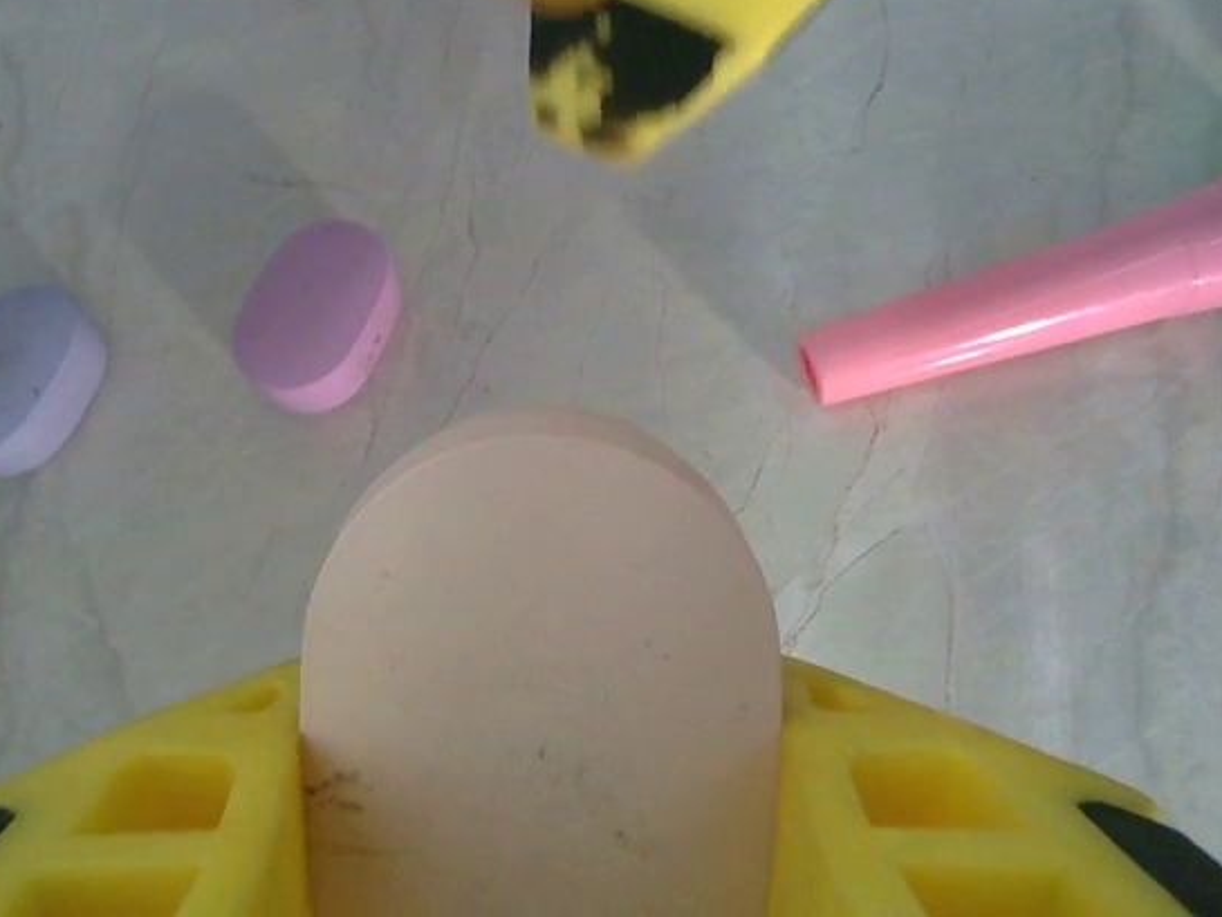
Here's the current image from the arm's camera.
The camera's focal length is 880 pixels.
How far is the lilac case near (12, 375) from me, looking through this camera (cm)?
26.0 centimetres from the camera.
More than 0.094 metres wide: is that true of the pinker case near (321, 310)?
nope
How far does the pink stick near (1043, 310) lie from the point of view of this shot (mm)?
The depth is 237 millimetres.
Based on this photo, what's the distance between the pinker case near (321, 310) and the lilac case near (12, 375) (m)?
Looks like 0.095 metres.
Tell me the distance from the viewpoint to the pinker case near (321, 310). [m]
I'd estimate 0.260 metres.
